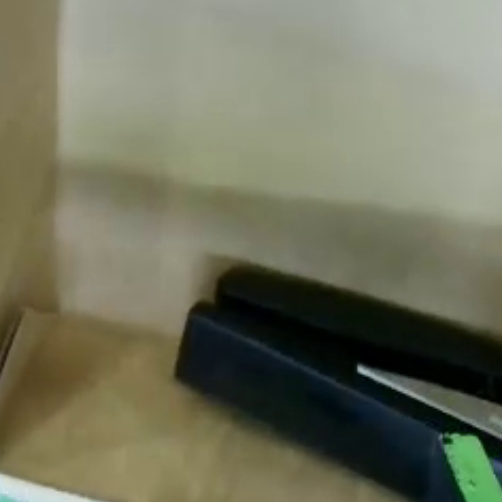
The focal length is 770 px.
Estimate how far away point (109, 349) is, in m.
0.275
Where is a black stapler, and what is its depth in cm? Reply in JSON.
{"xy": [362, 379], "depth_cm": 23.5}
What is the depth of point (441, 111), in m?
0.213
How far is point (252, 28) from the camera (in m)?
0.212
